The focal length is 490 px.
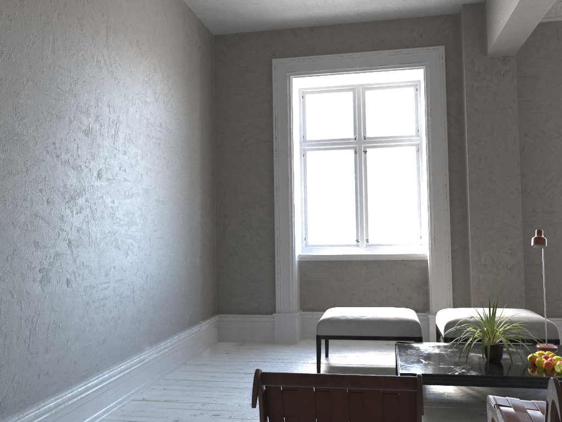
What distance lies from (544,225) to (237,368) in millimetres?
3152

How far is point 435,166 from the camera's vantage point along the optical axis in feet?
15.8

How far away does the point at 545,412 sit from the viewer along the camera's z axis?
4.65ft

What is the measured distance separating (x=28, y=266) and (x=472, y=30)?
167 inches

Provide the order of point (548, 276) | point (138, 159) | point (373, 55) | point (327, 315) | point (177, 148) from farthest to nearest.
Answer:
point (373, 55)
point (548, 276)
point (177, 148)
point (327, 315)
point (138, 159)

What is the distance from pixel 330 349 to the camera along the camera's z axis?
4.72m

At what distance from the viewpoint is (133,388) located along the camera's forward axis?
342 cm

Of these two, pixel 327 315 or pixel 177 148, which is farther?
pixel 177 148

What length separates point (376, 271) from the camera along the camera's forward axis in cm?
512

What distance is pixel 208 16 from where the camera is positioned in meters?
4.85

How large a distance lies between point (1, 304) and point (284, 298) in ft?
9.94

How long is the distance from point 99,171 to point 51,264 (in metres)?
0.71

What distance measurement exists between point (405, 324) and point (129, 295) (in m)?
2.07

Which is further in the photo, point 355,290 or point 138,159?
point 355,290

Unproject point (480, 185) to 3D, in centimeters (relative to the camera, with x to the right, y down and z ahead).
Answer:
(168, -24, 458)

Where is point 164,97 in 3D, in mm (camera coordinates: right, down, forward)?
(-1147, -948, 4068)

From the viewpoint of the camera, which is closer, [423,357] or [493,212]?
[423,357]

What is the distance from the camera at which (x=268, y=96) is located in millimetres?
5167

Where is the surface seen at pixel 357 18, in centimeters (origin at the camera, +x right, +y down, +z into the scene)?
(57, -196, 494)

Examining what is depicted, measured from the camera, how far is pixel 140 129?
11.9 ft

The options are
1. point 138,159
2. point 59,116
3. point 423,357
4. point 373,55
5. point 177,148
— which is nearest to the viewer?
point 59,116

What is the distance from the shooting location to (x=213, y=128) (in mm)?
5236

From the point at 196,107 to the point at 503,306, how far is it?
3470 mm
